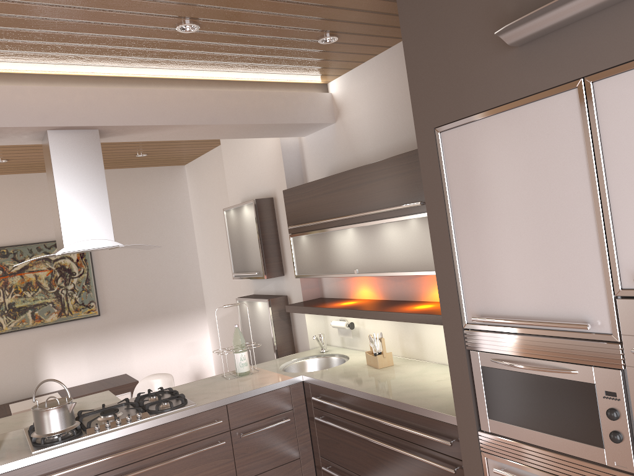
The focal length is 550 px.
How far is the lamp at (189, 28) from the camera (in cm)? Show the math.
Endpoints: (175, 29), (199, 26)
Actual size ≈ 10.4 cm
Apparent size = √((199 − 175)² + (29 − 26)²) = 24 px
Depth = focal length × actual size / apparent size = 550 × 10.4 / 24 = 238.3 cm
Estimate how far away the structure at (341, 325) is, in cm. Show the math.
Endpoints: (330, 322), (354, 325)
Actual size ≈ 16.3 cm
Apparent size = √((354 − 330)² + (325 − 322)²) = 24 px
Depth = focal length × actual size / apparent size = 550 × 16.3 / 24 = 373.5 cm
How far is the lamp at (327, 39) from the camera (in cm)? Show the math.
Endpoints: (317, 40), (338, 40)
Actual size ≈ 10.3 cm
Apparent size = 338 − 317 = 21 px
Depth = focal length × actual size / apparent size = 550 × 10.3 / 21 = 269.8 cm
